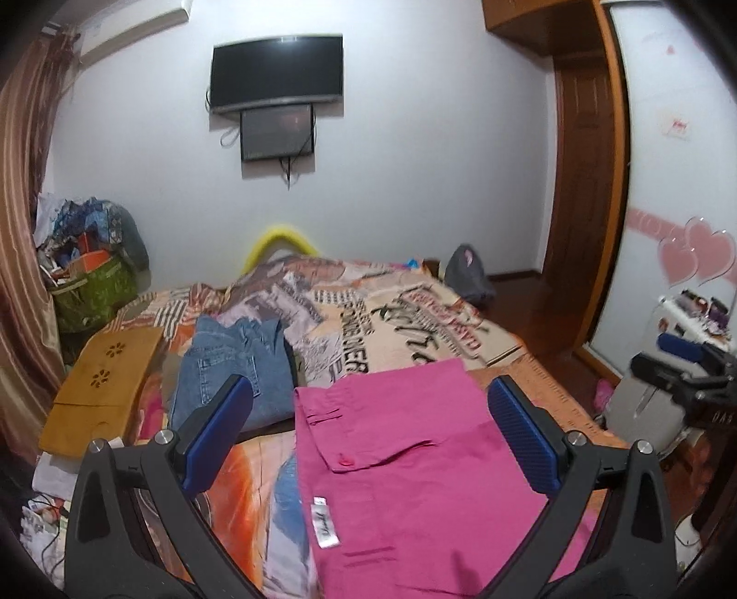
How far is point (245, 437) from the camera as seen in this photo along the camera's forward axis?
0.367m

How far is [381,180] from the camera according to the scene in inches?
62.09

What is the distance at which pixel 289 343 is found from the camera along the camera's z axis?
63.5 cm

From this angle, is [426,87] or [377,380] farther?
[426,87]

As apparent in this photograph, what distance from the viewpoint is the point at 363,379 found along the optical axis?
44.2 cm

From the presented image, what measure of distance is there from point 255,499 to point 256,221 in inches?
58.19

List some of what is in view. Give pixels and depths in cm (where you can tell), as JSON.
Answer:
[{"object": "yellow-brown board", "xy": [101, 382]}, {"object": "grey backpack", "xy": [468, 272], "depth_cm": 171.6}, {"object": "patterned bedspread", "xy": [414, 317], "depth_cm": 62.4}]

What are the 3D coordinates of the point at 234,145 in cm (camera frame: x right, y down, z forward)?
(-73.8, -82.1, 125.2)

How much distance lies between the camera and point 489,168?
172.2cm

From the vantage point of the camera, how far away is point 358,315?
711mm

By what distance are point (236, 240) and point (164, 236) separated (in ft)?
1.541

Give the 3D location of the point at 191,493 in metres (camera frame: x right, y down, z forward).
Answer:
(-0.050, 0.055, 0.053)

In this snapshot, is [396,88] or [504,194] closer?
[396,88]

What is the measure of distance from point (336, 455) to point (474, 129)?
6.459 ft

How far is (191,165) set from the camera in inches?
47.96

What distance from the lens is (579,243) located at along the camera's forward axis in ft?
5.590

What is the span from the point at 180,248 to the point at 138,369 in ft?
3.624

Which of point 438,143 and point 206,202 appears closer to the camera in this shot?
point 206,202
